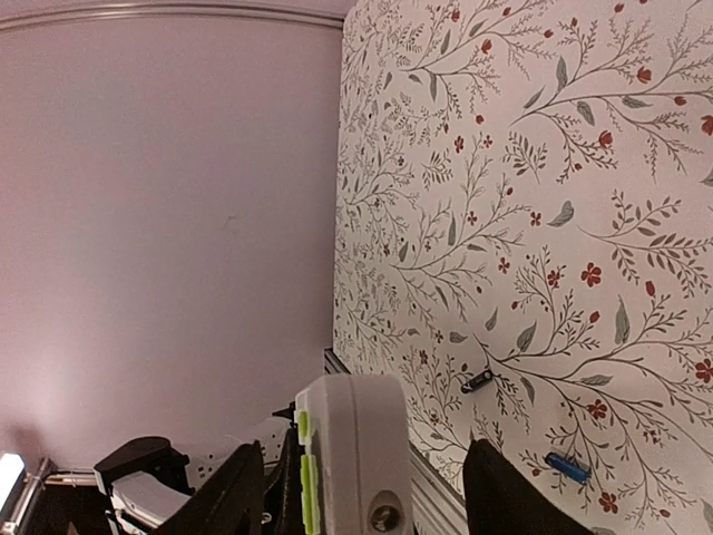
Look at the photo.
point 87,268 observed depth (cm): 62.0
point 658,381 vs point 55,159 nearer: point 658,381
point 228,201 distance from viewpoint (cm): 71.4
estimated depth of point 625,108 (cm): 19.0
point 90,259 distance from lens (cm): 62.1
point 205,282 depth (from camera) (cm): 72.0
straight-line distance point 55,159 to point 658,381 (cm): 91.1
